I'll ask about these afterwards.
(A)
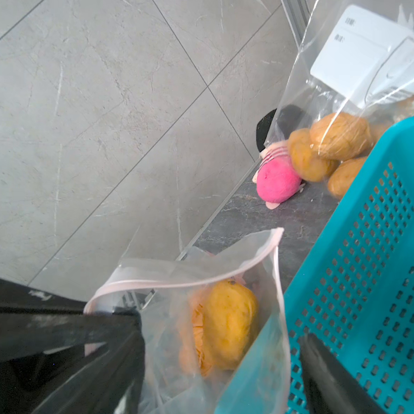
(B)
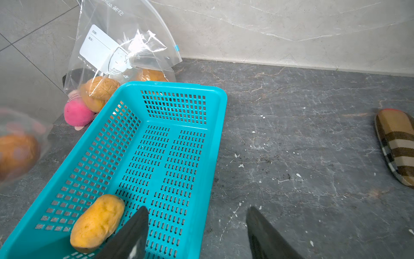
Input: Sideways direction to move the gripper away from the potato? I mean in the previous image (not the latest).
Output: left
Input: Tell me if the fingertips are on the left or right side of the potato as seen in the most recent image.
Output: right
